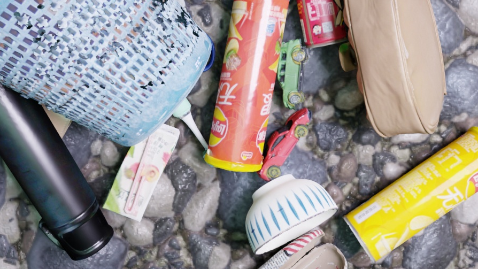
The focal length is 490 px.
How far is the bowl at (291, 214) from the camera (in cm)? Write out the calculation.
Opposite edges: (248, 240), (330, 194)
True span ≈ 11.7 cm
Span in the image = sqrt((330 - 248)^2 + (240 - 194)^2) = 94 px
Distance = focal length * true span / span in the image = 490 * 11.7 / 94 = 61.0 cm
